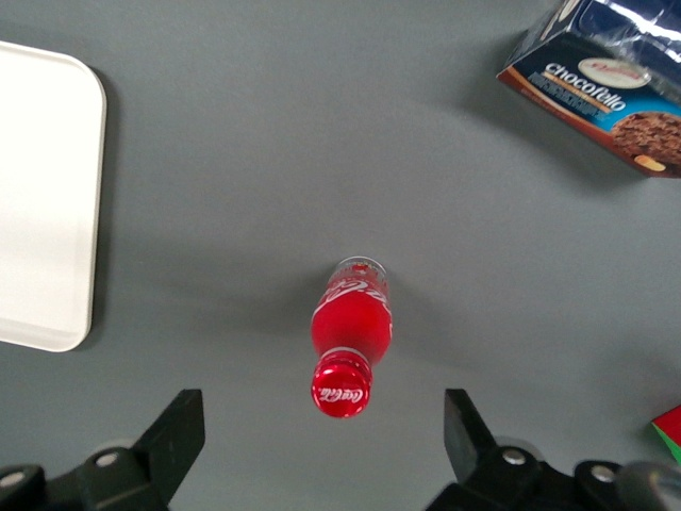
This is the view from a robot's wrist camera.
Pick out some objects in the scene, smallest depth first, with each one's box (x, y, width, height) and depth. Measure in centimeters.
1. red Coca-Cola bottle: [311, 257, 81, 160]; 23.4 cm
2. white plastic tray: [0, 42, 105, 309]; 35.2 cm

